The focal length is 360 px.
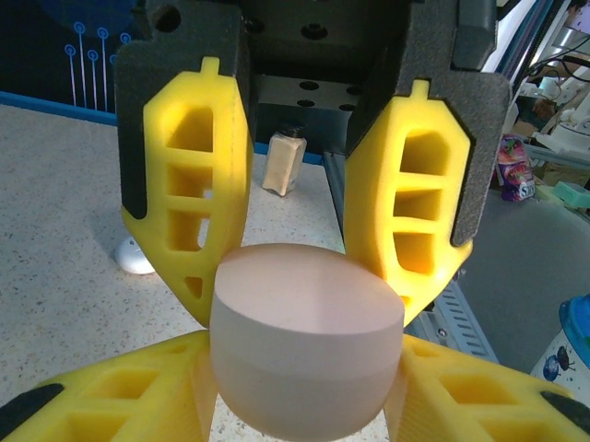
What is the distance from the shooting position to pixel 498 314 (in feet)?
1.38

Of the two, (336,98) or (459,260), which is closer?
(459,260)

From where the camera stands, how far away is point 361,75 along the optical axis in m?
0.11

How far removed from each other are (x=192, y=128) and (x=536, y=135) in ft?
4.24

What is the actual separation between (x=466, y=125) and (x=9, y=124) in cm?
65.9

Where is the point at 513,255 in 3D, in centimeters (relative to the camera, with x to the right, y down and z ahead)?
(33.7, 5.4, 54.7)

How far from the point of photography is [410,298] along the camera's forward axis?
8.9 centimetres

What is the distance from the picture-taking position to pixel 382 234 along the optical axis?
8.4 centimetres

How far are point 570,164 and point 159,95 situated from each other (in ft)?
4.21

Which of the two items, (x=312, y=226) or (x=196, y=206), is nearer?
(x=196, y=206)

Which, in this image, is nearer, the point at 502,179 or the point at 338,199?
the point at 338,199

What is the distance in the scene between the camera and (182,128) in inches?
3.18

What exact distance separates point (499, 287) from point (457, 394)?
1.544 ft

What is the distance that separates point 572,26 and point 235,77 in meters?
0.71

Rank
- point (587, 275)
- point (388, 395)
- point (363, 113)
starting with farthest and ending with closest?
point (587, 275), point (363, 113), point (388, 395)

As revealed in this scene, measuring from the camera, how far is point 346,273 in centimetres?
8.2

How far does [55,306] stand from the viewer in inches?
11.66

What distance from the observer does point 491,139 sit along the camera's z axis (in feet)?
0.26

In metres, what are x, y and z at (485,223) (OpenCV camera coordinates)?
(0.331, 0.005, 0.620)

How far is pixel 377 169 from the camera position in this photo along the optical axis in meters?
0.08

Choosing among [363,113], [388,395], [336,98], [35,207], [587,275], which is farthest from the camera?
[587,275]

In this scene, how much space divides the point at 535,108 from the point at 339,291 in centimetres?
125.3

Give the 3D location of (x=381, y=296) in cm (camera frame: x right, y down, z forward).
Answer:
(1.8, 1.6, 7.5)
